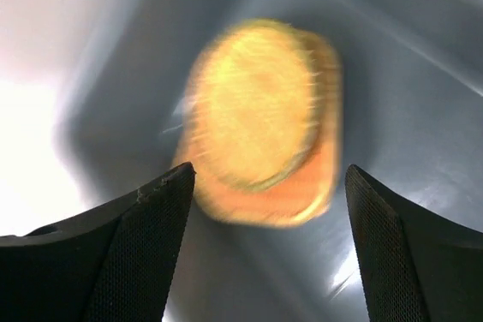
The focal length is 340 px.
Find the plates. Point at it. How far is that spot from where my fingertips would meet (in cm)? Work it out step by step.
Where the fingertips would meet: pixel (268, 171), depth: about 14.9 cm
Plates: pixel (258, 118), depth: about 35.8 cm
Ahead = object depth - fingertip depth = 35.8 - 14.9 = 20.9 cm
Right of the fingertips: about -1.9 cm
Down from the fingertips: about -3.0 cm
Total distance = sqrt(ahead^2 + right^2 + down^2) = sqrt(20.9^2 + (-1.9)^2 + (-3.0)^2) = 21.2 cm
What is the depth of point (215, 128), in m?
0.40
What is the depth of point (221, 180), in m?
0.39
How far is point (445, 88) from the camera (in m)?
0.33
